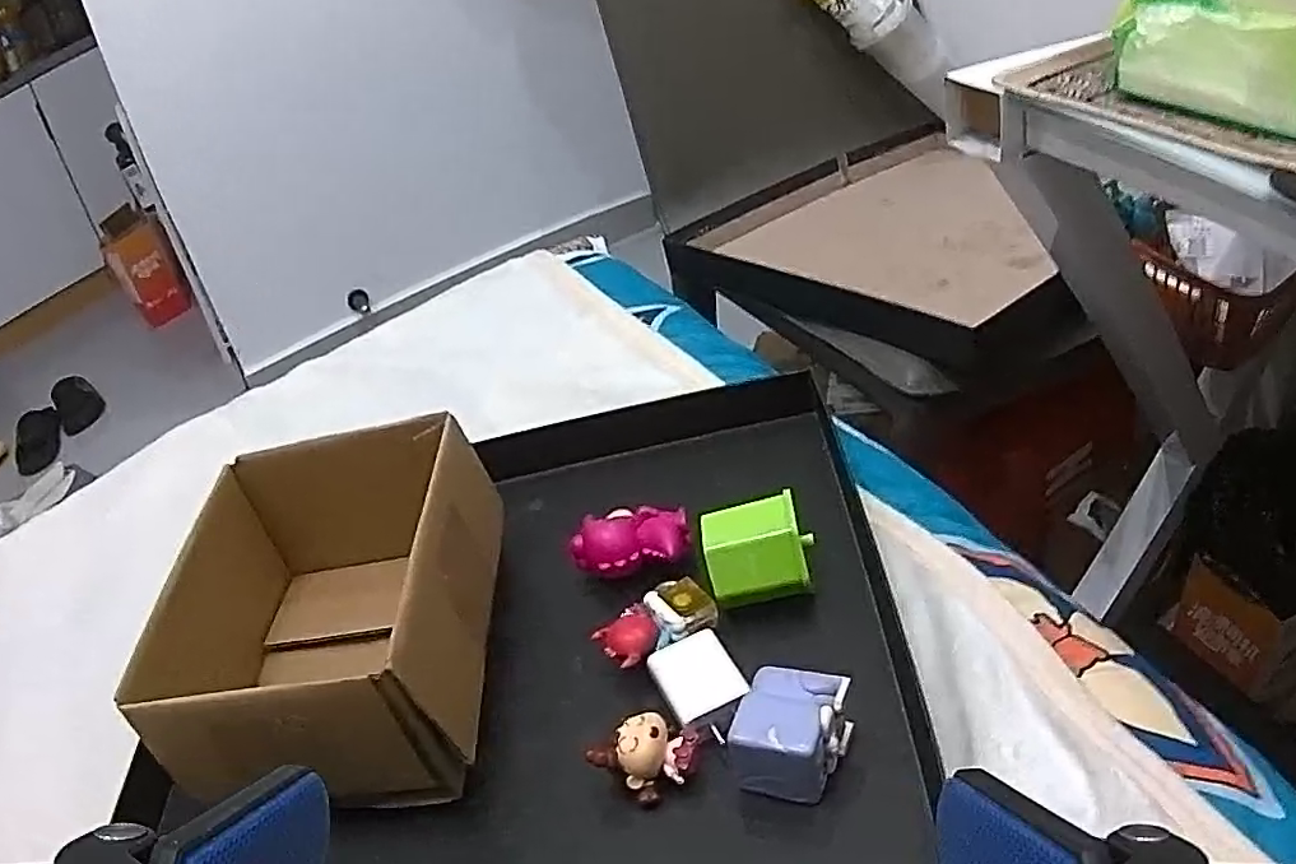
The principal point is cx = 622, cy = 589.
<question>With axes x right, y down, z forward, give the vector in cm that goes from the camera to the magenta animal toy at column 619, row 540.</question>
<answer>[-0.6, -0.4, 52.0]</answer>
